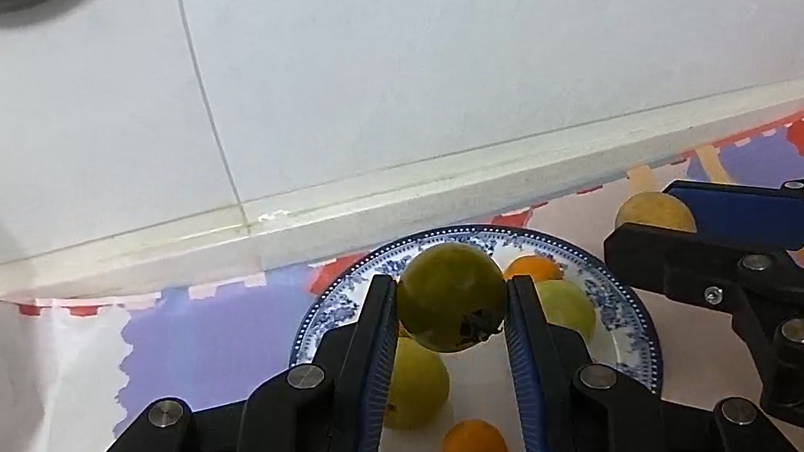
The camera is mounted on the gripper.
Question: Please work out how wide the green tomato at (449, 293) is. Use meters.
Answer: 0.026 meters or so.

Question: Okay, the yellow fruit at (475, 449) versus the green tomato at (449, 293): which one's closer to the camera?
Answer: That would be the green tomato.

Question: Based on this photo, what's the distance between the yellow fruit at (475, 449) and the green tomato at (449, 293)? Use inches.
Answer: The distance is about 5.4 inches.

